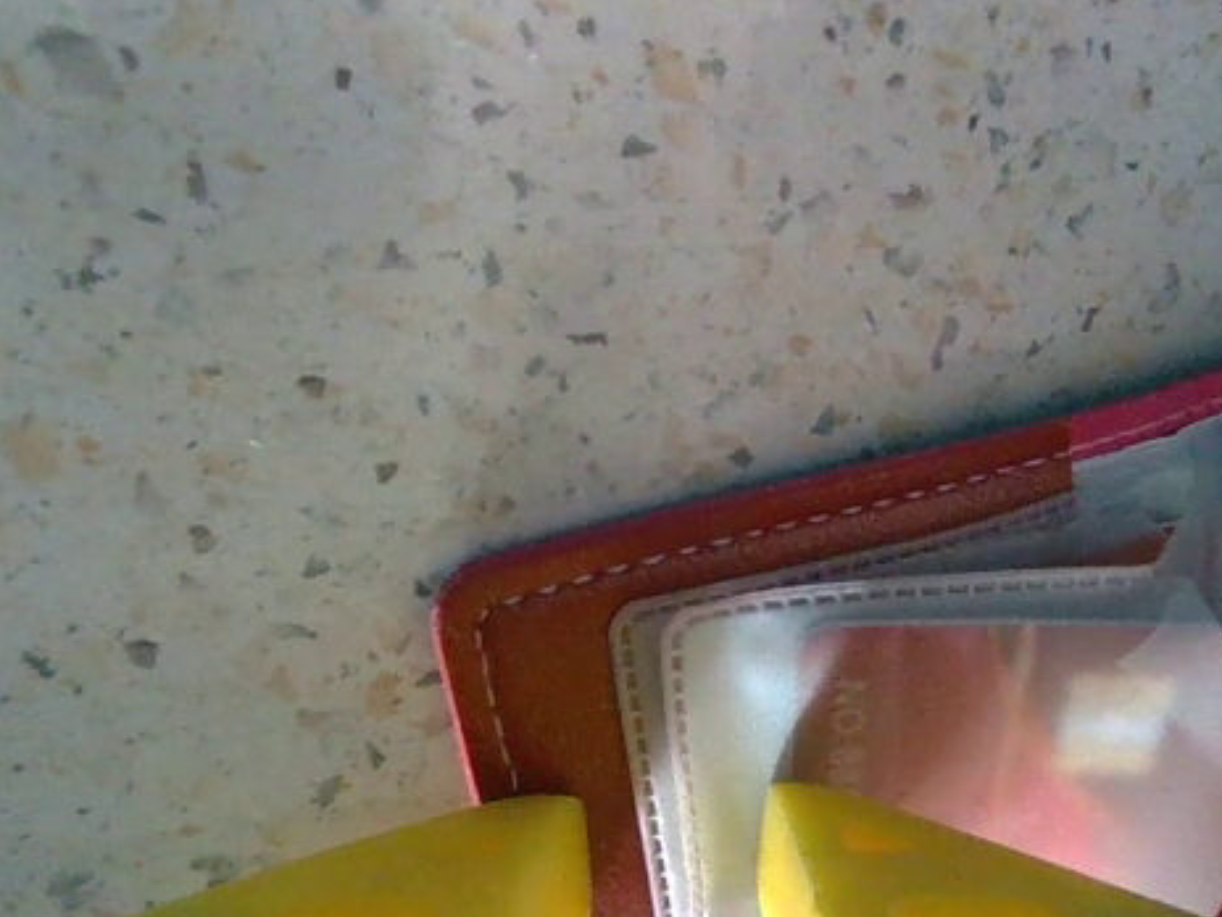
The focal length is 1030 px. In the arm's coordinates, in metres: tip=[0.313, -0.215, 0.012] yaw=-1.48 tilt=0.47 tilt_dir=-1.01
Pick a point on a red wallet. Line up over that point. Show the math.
Red wallet: at (525, 617)
Going straight down, the gripper lands at: (664, 833)
Offset right in the image ≈ -0.012 m
Offset up in the image ≈ 0.023 m
Image right, in the arm's axes = (cos(yaw), sin(yaw)) = (cos(-1.48), sin(-1.48)) = (0.091, -0.996)
Image up, in the arm's axes = (-sin(yaw), cos(yaw)) = (0.996, 0.091)
Move = offset right × image right + offset up × image up = -0.012 × (0.091, -0.996) + 0.023 × (0.996, 0.091) = (0.022, 0.014) m
Target = tip + move = (0.313, -0.215) + (0.022, 0.014) = (0.335, -0.201) m
Distance to move = √(0.022² + 0.014²) = 0.026 m
Lined up before moving (within 0.02 m)? 0.026 ≥ 0.02, so no
